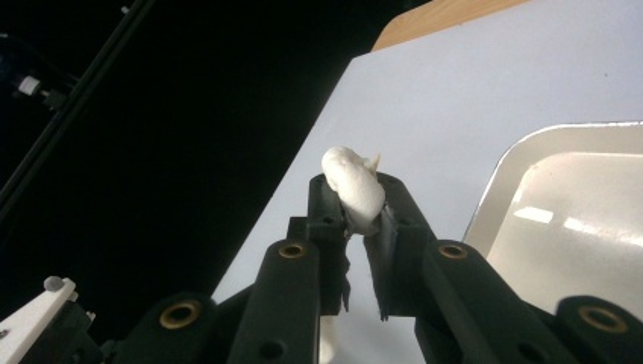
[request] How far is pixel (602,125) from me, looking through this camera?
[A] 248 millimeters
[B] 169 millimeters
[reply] B
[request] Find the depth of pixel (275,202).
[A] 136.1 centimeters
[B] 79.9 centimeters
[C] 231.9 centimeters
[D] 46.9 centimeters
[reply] D
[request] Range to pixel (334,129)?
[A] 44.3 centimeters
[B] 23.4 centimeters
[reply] A
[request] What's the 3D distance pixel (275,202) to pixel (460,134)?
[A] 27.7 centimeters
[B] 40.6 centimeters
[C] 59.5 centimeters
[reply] A
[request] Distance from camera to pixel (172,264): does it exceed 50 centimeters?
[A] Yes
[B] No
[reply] A
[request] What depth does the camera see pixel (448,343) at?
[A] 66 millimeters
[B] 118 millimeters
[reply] A
